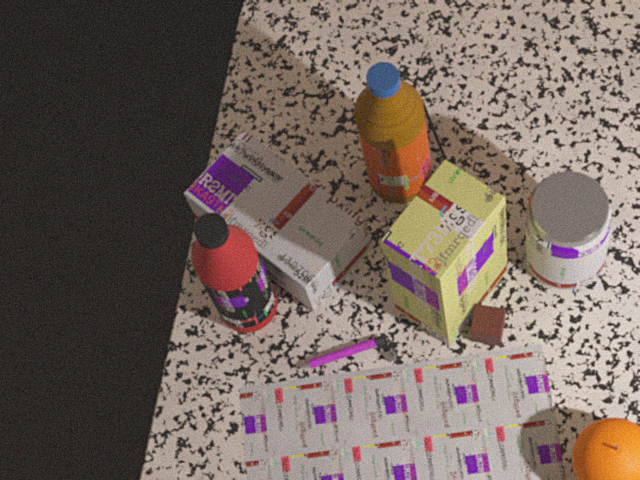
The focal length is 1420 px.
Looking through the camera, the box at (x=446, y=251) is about 1.2 metres away.
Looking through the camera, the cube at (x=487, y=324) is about 1.4 metres away.
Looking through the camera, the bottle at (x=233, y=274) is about 1.3 metres away.
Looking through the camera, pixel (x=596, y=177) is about 1.4 metres away.
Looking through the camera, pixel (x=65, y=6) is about 2.8 metres away.
